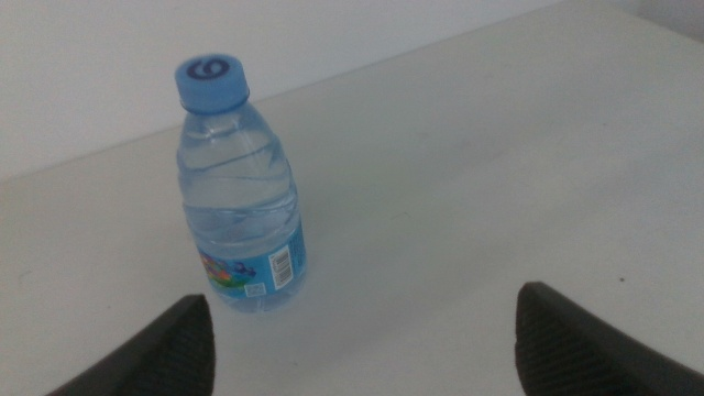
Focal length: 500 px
1. Does the blue cap fit in 1cm of space side to side?
[A] No
[B] Yes
[A]
2. Can I get the width of the bottle?
[A] 3.7cm
[B] 5.9cm
[C] 2.3cm
[B]
3. Which is the far one, the blue cap or the bottle?
[A] the blue cap
[B] the bottle
[B]
